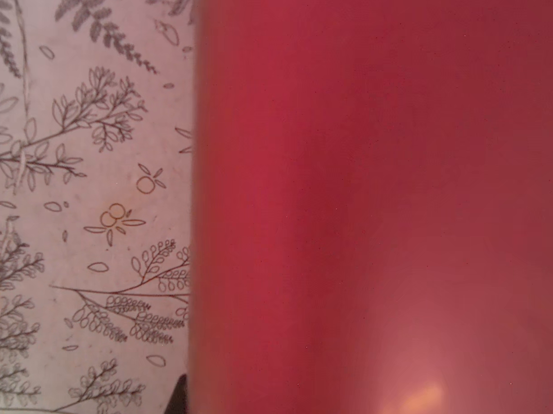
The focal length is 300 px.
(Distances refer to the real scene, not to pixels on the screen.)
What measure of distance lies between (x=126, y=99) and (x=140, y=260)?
0.170ft

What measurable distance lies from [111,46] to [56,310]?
0.085 meters

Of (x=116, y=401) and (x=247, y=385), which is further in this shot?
(x=116, y=401)

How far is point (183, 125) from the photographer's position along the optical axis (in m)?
0.102

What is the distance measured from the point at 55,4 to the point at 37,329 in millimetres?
100

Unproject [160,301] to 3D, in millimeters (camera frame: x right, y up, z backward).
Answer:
(-41, -31, -99)

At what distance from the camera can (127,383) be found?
0.095 meters

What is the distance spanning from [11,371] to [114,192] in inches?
2.56

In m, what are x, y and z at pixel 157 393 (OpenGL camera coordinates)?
(-0.042, -0.062, -0.099)

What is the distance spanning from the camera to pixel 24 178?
84mm

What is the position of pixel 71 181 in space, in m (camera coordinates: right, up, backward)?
(-0.068, 0.008, -0.089)

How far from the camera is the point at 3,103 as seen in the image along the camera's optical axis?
8.1 centimetres

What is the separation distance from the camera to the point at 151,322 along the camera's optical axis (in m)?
0.098

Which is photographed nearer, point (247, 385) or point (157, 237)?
point (247, 385)

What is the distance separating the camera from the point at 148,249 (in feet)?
0.321

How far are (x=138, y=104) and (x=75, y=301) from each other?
66 mm

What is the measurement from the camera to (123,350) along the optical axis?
0.095 meters

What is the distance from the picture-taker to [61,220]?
0.288 ft

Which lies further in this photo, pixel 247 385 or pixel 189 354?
pixel 189 354

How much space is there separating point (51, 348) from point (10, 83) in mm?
82

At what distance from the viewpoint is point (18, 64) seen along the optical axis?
3.27 inches
